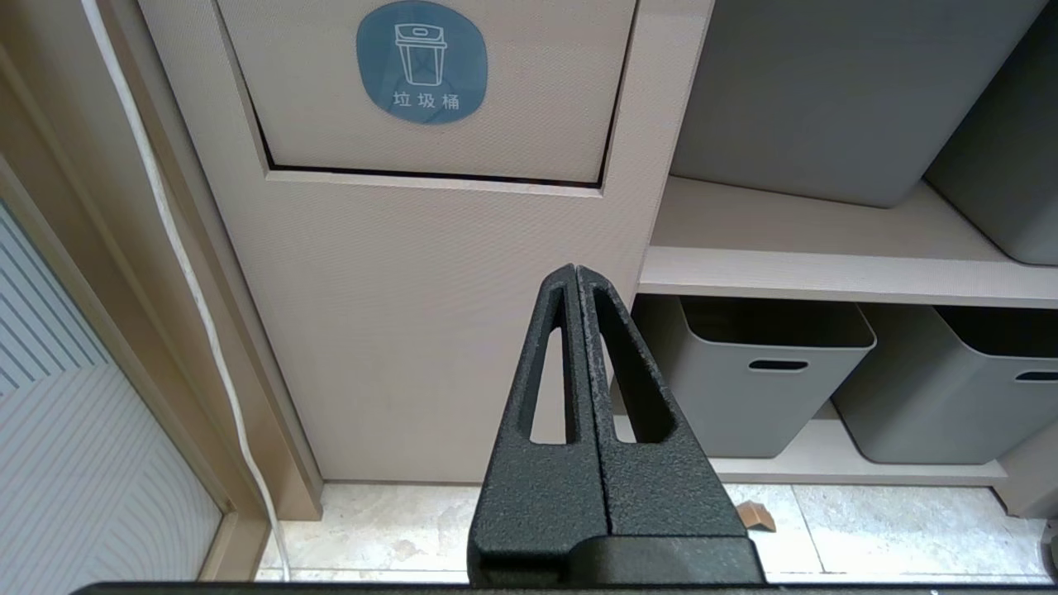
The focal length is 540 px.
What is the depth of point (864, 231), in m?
0.680
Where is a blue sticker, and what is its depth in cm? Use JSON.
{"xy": [420, 44], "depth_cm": 40.3}
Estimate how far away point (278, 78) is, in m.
0.424
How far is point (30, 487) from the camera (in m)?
0.413
